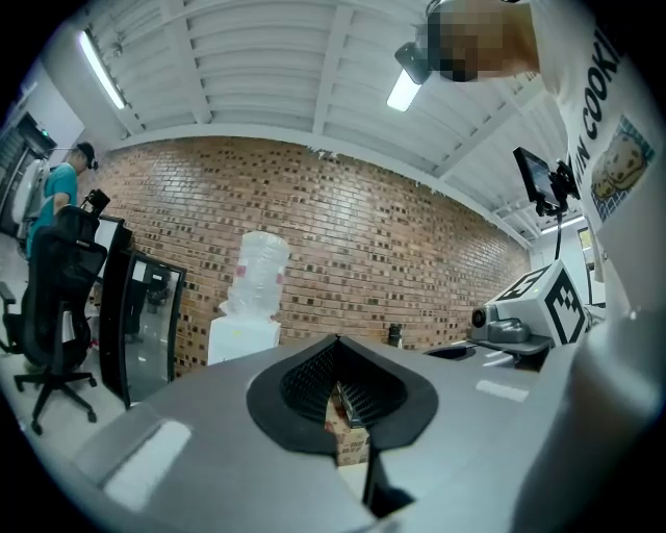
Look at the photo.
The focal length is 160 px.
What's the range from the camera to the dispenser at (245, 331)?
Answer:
Approx. 58.1 centimeters
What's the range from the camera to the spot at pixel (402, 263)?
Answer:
Approx. 128.4 centimeters
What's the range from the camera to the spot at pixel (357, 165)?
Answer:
Approx. 140.3 centimeters
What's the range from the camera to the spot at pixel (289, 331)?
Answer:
Approx. 99.0 centimeters
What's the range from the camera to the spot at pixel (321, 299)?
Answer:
Approx. 108.1 centimeters
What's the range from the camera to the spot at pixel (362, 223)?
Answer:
Approx. 127.4 centimeters
